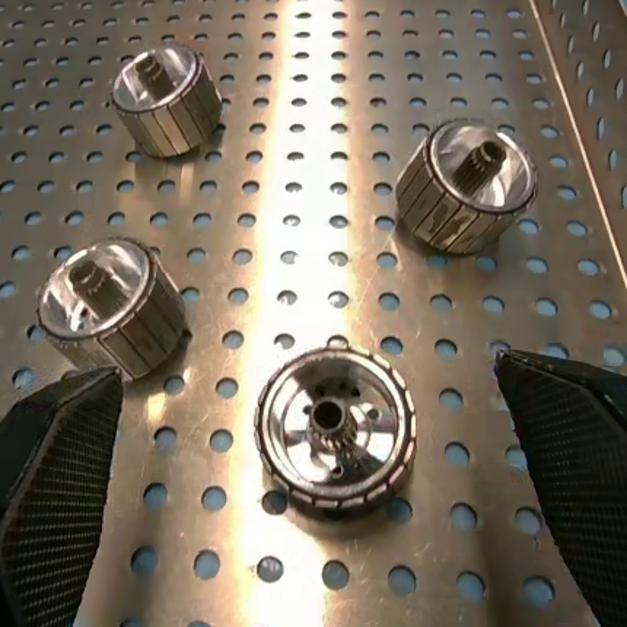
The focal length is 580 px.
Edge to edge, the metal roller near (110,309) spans 3.3 centimeters.
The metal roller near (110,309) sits 14.3 centimeters from the camera.
